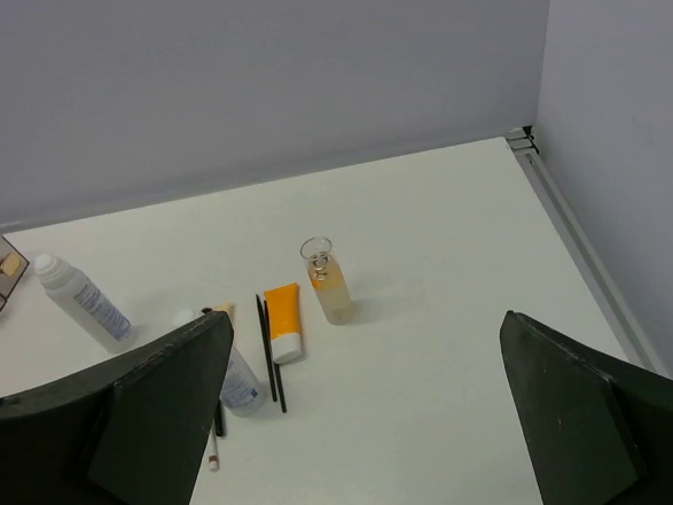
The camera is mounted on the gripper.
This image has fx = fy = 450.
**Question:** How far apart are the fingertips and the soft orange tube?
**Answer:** 43.9 centimetres

